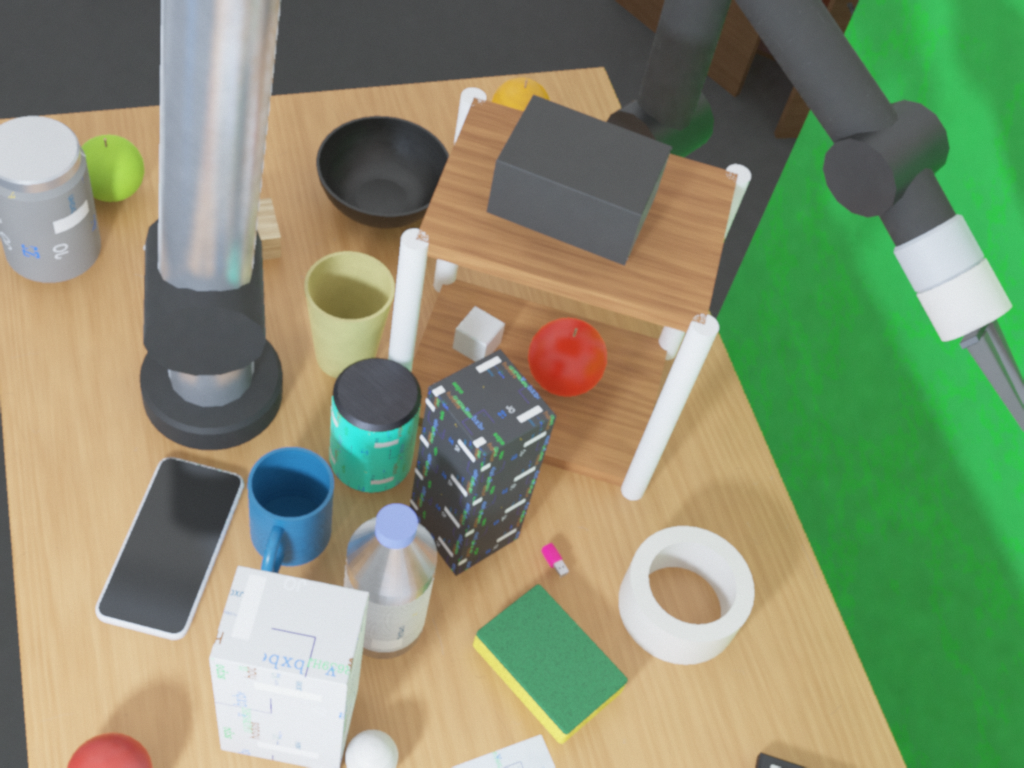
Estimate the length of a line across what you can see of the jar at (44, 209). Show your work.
Real span ≈ 15.4 cm
Edges: (28, 117), (58, 281)
Span in pixels = √((58 - 28)² + (281 - 117)²) = 167 px
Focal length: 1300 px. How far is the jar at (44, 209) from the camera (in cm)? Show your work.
Depth = focal length × real span / span in pixels = 1300 × 15.4 / 167 = 119.9 cm
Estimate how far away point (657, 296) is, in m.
0.993
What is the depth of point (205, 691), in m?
1.032
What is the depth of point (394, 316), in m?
1.063
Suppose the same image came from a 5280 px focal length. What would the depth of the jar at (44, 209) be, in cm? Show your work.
Depth = focal length × real span / span in pixels = 5280 × 15.4 / 167 = 486.9 cm
